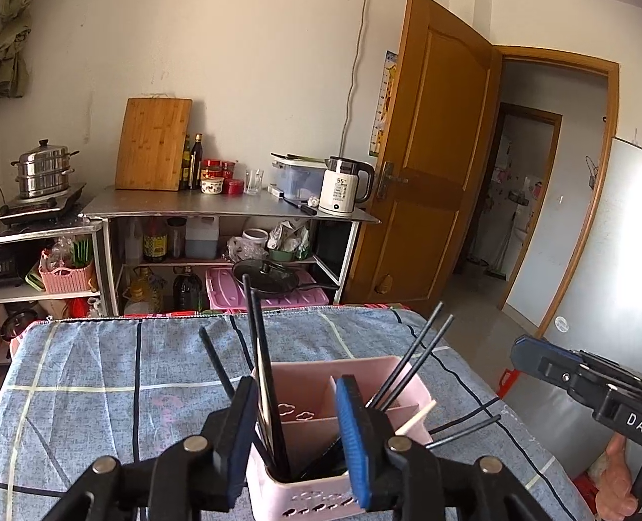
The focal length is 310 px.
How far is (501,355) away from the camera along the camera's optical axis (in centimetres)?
190.4

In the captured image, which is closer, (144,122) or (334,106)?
(144,122)

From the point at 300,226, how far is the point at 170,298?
77.5 centimetres

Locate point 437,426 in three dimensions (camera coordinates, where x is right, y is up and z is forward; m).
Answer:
(0.170, -0.226, 0.369)

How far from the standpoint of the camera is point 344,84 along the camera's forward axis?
149.7cm

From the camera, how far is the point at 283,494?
174 millimetres

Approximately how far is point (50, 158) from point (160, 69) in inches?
25.10

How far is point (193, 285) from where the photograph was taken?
1447mm

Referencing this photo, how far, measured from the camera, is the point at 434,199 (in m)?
1.612

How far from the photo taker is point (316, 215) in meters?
1.198

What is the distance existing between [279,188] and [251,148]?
0.829ft

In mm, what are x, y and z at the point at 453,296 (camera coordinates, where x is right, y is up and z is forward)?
(1222, -295, 2662)

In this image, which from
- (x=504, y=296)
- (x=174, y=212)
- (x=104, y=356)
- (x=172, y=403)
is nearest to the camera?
(x=172, y=403)

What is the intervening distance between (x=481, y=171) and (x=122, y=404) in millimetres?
2020

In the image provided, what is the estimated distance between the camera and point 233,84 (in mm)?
1274

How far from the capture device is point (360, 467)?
7.1 cm

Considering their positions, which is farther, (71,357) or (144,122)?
(144,122)

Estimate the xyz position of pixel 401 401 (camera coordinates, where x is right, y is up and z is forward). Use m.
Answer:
(0.079, -0.130, 0.264)

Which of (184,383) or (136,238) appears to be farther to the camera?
(136,238)

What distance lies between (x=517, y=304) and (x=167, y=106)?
3115 mm

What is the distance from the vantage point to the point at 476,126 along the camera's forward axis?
5.010 feet

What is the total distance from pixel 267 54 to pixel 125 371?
1.504m

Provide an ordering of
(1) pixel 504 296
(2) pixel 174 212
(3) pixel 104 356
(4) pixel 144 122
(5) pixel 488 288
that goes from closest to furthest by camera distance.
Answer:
(3) pixel 104 356 → (2) pixel 174 212 → (4) pixel 144 122 → (1) pixel 504 296 → (5) pixel 488 288
